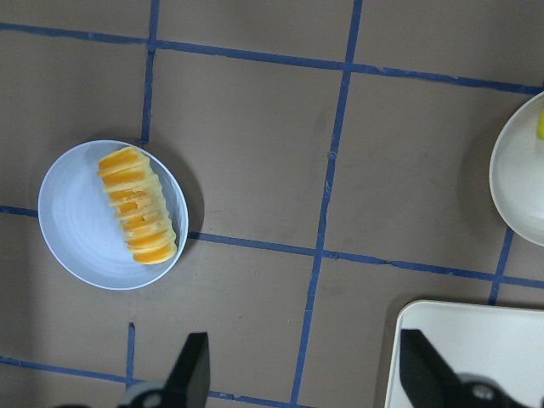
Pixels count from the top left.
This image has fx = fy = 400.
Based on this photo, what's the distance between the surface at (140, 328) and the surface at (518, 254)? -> 520 mm
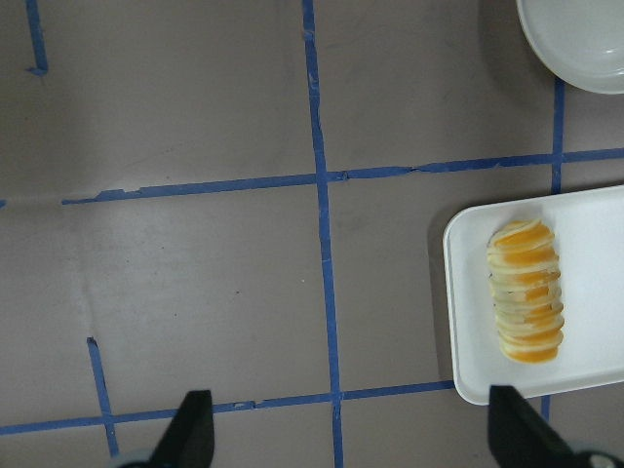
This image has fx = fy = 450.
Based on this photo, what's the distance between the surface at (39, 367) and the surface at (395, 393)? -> 374 mm
